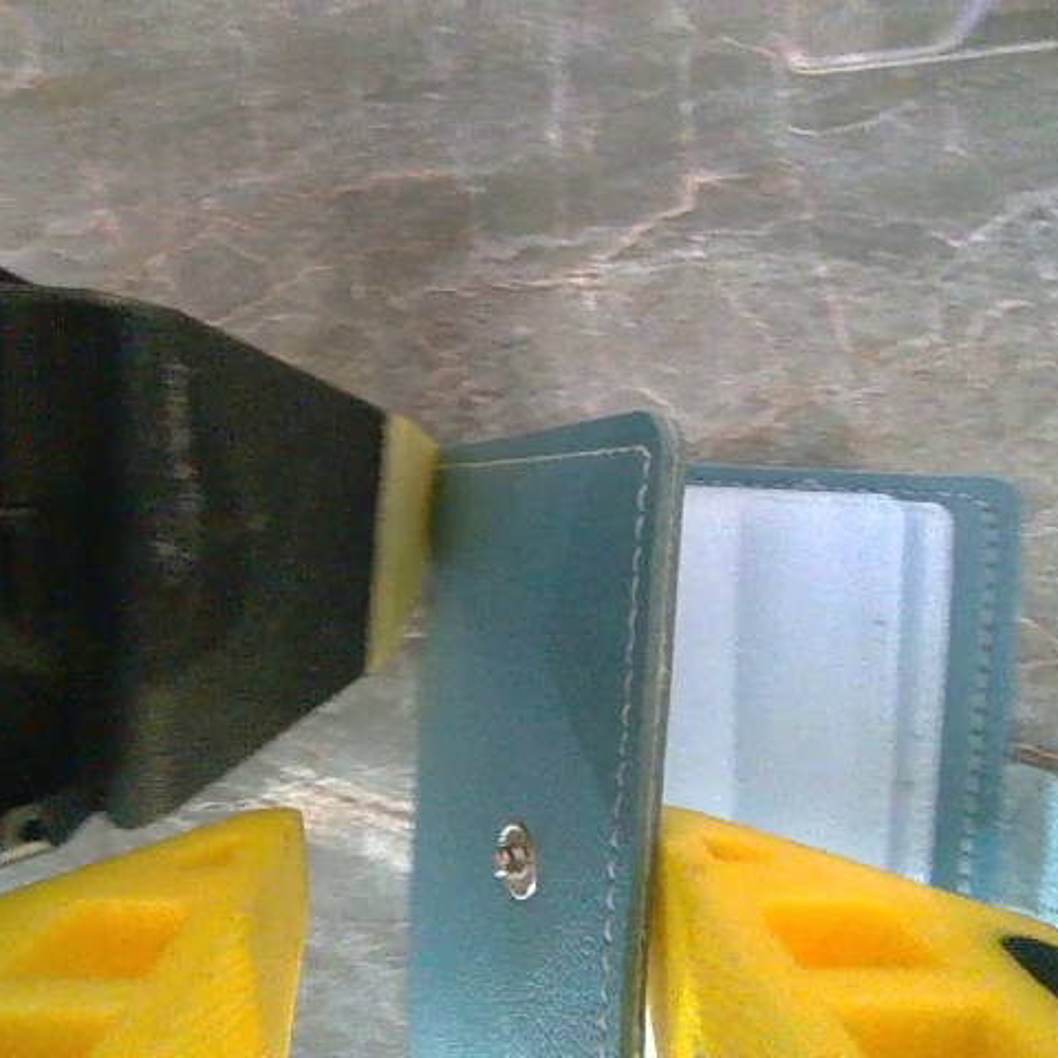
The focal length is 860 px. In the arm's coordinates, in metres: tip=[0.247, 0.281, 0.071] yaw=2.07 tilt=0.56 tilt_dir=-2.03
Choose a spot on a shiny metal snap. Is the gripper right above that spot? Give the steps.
Shiny metal snap: pixel (516, 862)
Where the gripper would land: (496, 816)
Offset right in the image ≈ 0.003 m
Offset up in the image ≈ -0.004 m
Image right, in the arm's axes = (cos(yaw), sin(yaw)) = (cos(2.07), sin(2.07)) = (-0.479, 0.878)
Image up, in the arm's axes = (-sin(yaw), cos(yaw)) = (-0.878, -0.479)
Move = offset right × image right + offset up × image up = 0.003 × (-0.479, 0.878) + (-0.004) × (-0.878, -0.479) = (0.002, 0.005) m
New position = tip + move = (0.247, 0.281) + (0.002, 0.005) = (0.249, 0.286) m
Length of the move = √(0.002² + 0.005²) = 0.005 m
Lined up (within 0.02 m)? 0.005 < 0.02, so yes
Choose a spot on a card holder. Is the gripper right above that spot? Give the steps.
Card holder: pixel (545, 664)
Where the gripper would land: (496, 816)
Offset right in the image ≈ 0.007 m
Offset up in the image ≈ 0.019 m
Image right, in the arm's axes = (cos(yaw), sin(yaw)) = (cos(2.07), sin(2.07)) = (-0.479, 0.878)
Image up, in the arm's axes = (-sin(yaw), cos(yaw)) = (-0.878, -0.479)
Move = offset right × image right + offset up × image up = 0.007 × (-0.479, 0.878) + 0.019 × (-0.878, -0.479) = (-0.020, -0.003) m
New position = tip + move = (0.247, 0.281) + (-0.020, -0.003) = (0.227, 0.278) m
Length of the move = √((-0.020)² + (-0.003)²) = 0.02022 m
Lined up (within 0.02 m)? 0.02022 ≥ 0.02, so no
